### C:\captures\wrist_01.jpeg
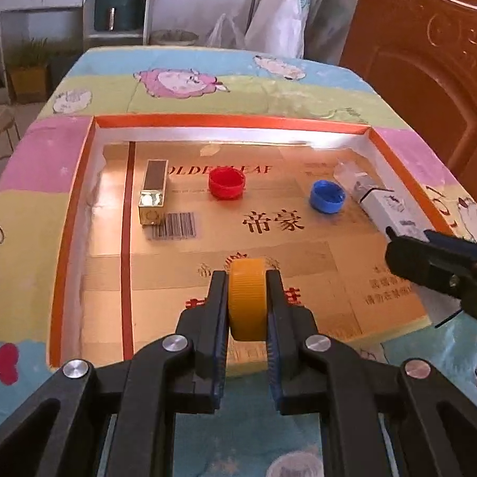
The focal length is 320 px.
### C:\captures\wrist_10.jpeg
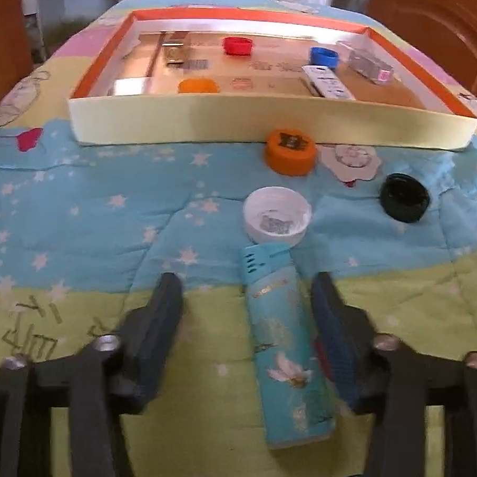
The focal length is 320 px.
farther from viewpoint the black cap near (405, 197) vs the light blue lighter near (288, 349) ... the black cap
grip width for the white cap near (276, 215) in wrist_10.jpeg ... 31 mm
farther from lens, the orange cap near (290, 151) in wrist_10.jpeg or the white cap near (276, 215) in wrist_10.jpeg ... the orange cap
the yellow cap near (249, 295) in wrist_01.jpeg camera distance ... 99 mm
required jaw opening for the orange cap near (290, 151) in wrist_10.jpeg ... 31 mm
